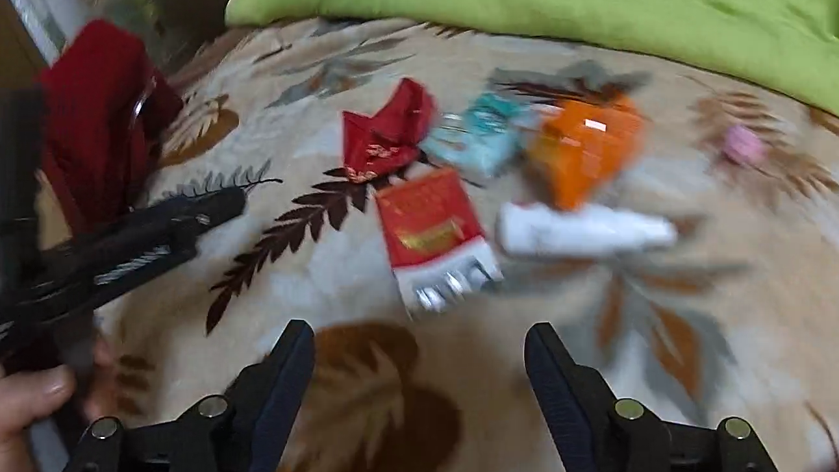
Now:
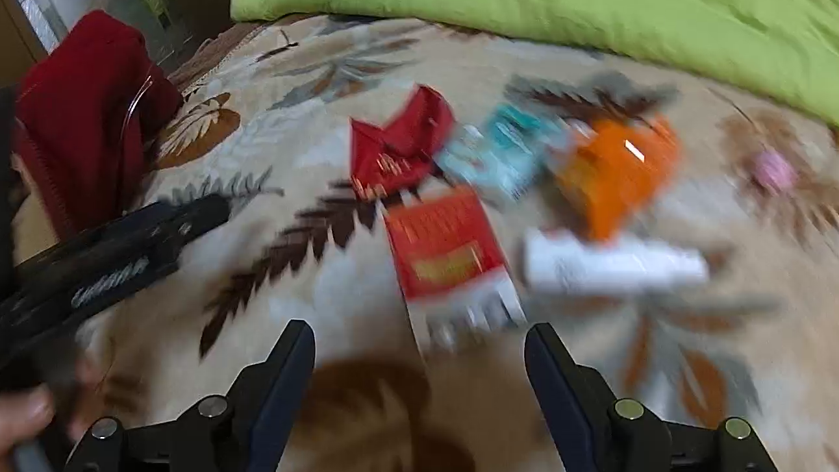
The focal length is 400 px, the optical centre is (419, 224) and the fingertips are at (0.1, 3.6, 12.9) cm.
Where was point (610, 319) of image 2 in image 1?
[583, 280]
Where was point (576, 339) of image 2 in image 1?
[552, 301]
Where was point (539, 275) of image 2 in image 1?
[515, 242]
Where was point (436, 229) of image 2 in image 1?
[421, 206]
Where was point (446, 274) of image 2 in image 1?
[431, 245]
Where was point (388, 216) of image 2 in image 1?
[378, 197]
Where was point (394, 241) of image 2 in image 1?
[384, 219]
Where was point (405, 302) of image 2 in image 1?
[394, 272]
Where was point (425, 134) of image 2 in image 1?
[411, 123]
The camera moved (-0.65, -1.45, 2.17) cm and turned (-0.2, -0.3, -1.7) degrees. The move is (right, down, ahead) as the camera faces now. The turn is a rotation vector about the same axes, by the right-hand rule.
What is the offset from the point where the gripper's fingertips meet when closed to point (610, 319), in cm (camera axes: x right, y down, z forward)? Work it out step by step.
Match in image 1: (583, 280)
Lens distortion: too large to triangulate
Estimated depth ≈ 18.0 cm
Right of the camera ≈ 9.6 cm
Down from the camera ≈ 4.7 cm
From the fingertips = (right, down, depth) - fingertips = (9.6, 4.7, 18.0) - (0.1, 3.6, 12.9) = (9.5, 1.1, 5.1) cm
If I closed now, would that point be between the fingertips? no
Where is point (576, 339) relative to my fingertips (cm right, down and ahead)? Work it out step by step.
Match in image 1: (552, 301)
Lens distortion: too large to triangulate
Estimated depth ≈ 17.7 cm
Right of the camera ≈ 7.6 cm
Down from the camera ≈ 5.6 cm
From the fingertips = (right, down, depth) - fingertips = (7.6, 5.6, 17.7) - (0.1, 3.6, 12.9) = (7.5, 2.0, 4.8) cm
If I closed now, would that point be between the fingertips? no
